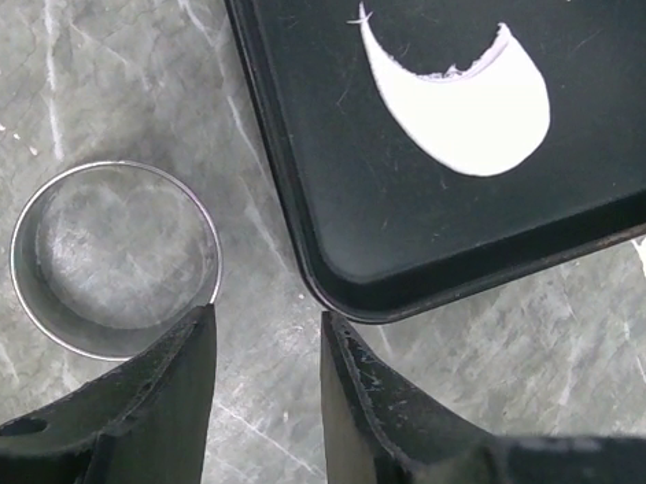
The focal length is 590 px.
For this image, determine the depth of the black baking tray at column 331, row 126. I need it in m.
0.28
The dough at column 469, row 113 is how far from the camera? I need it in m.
0.29
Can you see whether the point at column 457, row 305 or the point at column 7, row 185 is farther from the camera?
point at column 457, row 305
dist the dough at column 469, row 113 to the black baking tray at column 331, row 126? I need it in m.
0.07
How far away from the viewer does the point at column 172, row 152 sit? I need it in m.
0.26
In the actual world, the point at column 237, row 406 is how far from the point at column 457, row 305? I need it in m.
0.12
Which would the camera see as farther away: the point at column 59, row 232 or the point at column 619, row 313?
point at column 619, row 313
